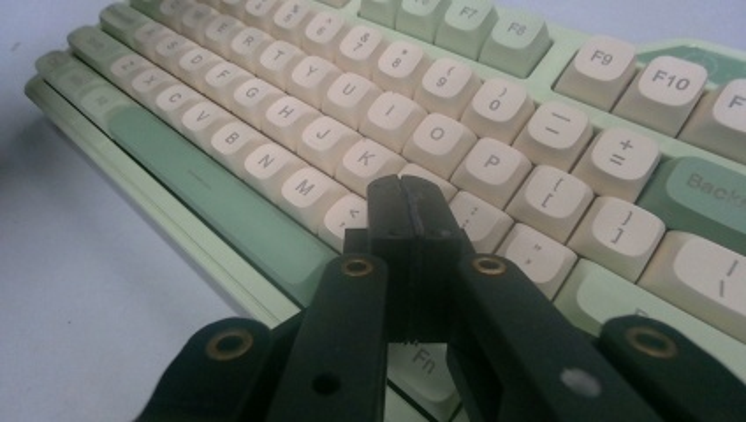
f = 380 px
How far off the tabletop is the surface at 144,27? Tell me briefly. Its height is 0.030 m.
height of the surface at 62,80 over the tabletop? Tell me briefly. Its height is 0.028 m.
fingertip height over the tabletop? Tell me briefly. The drop is 0.026 m.
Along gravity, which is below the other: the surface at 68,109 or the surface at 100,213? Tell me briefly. It's the surface at 100,213.
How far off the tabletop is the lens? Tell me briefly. The camera is at 0.128 m.
